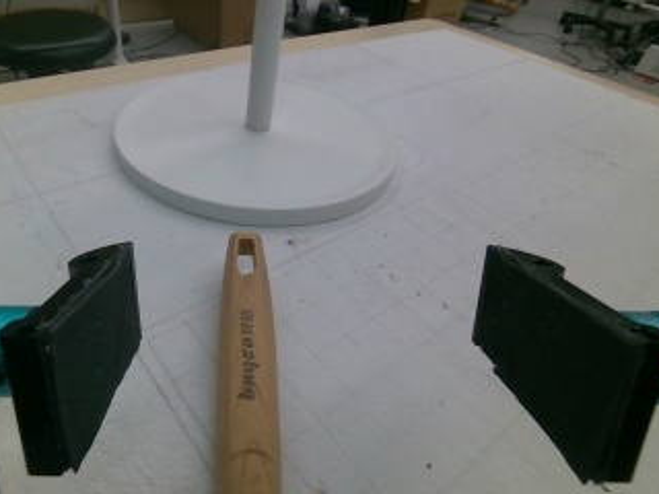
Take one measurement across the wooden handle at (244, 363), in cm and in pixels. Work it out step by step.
True size ~ 2.3 cm
Opposite edges: (219, 363), (276, 363)
Size in pixels = 276 - 219 = 57 px
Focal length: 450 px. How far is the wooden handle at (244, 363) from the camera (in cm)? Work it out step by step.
Depth = focal length * true size / size in pixels = 450 * 2.3 / 57 = 18.2 cm
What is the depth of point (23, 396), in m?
0.066
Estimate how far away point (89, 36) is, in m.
1.060
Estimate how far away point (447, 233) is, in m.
0.278
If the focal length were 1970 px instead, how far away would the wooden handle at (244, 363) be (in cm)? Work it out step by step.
Depth = focal length * true size / size in pixels = 1970 * 2.3 / 57 = 79.5 cm
